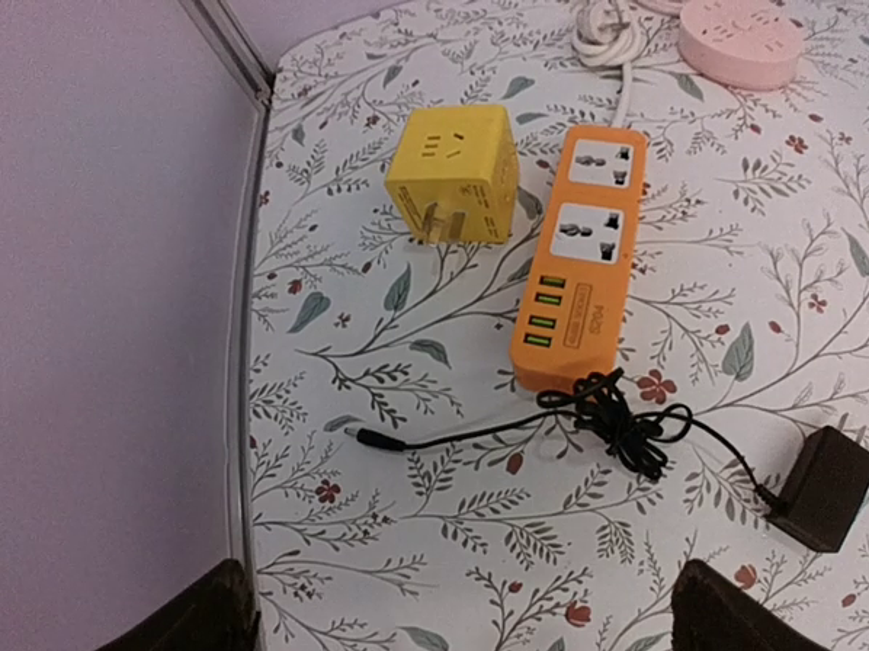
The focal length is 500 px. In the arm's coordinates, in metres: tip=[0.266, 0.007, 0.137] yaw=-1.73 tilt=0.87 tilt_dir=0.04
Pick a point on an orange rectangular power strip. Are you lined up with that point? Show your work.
Orange rectangular power strip: pixel (570, 318)
Going straight down, the gripper lands at: (529, 568)
Gap right in the picture ≈ 0.026 m
Gap up in the picture ≈ 0.111 m
Picture right, in the arm's axes = (cos(yaw), sin(yaw)) = (cos(-1.73), sin(-1.73)) = (-0.159, -0.987)
Picture up, in the arm's axes = (-sin(yaw), cos(yaw)) = (0.987, -0.159)
Move = gap right · picture right + gap up · picture up = 0.026 · (-0.159, -0.987) + 0.111 · (0.987, -0.159) = (0.105, -0.043) m
Goal = tip + move = (0.266, 0.007) + (0.105, -0.043) = (0.371, -0.036) m
Distance to move = √(0.105² + (-0.043)²) = 0.113 m
Lined up (within 0.02 m)? 0.113 ≥ 0.02, so no
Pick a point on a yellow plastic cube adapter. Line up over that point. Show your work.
Yellow plastic cube adapter: pixel (454, 175)
Going straight down, the gripper lands at: (529, 568)
Gap right in the picture ≈ -0.024 m
Gap up in the picture ≈ 0.186 m
Picture right, in the arm's axes = (cos(yaw), sin(yaw)) = (cos(-1.73), sin(-1.73)) = (-0.159, -0.987)
Picture up, in the arm's axes = (-sin(yaw), cos(yaw)) = (0.987, -0.159)
Move = gap right · picture right + gap up · picture up = -0.024 · (-0.159, -0.987) + 0.186 · (0.987, -0.159) = (0.187, -0.006) m
Goal = tip + move = (0.266, 0.007) + (0.187, -0.006) = (0.453, 0.001) m
Distance to move = √(0.187² + (-0.006)²) = 0.187 m
Lined up already (within 0.02 m)? 0.187 ≥ 0.02, so no
